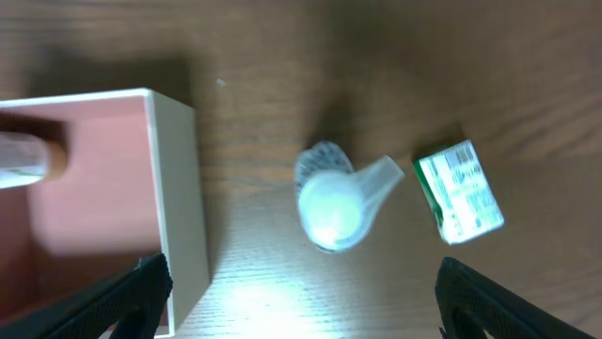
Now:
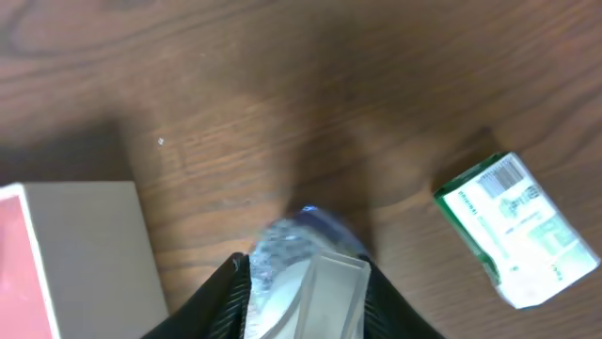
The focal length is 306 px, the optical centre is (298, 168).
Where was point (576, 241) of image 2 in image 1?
[493, 205]
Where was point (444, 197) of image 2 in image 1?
[419, 161]
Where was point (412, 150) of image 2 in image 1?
[404, 127]
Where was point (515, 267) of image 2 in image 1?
[454, 216]
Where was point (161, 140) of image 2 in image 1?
[219, 81]
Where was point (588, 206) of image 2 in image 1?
[509, 189]
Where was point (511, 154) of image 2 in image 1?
[468, 141]
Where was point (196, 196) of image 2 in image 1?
[239, 129]
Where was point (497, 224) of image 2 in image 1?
[449, 186]
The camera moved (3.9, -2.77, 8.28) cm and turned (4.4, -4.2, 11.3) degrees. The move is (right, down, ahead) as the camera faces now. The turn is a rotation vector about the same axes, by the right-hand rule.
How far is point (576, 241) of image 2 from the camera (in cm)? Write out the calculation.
Same point in image 1: (493, 205)
Lens distortion: small
With the camera's turn undone = (493, 205) rotated by (-4.4, 4.2, -11.3) degrees = (534, 188)
Disparity in y = 188 - 241 = -53 px
Pixels from centre = 188 - 168 = 20 px
Depth = (focal length · move down - pixels from centre · move ahead) / disparity = (306 · (-2.77) - 20 · 8.28) / (-53) = (-847.62 - 165.6) / (-53) = -1013.22 / (-53) = 19.1 cm
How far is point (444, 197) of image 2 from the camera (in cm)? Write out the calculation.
Same point in image 1: (419, 161)
Lens distortion: small
With the camera's turn undone = (419, 161) rotated by (-4.4, 4.2, -11.3) degrees = (444, 158)
Disparity in y = 158 - 197 = -39 px
Pixels from centre = 158 - 168 = -10 px
Depth = (focal length · move down - pixels from centre · move ahead) / disparity = (306 · (-2.77) - (-10) · 8.28) / (-39) = (-847.62 - (-82.8)) / (-39) = -764.82 / (-39) = 19.6 cm
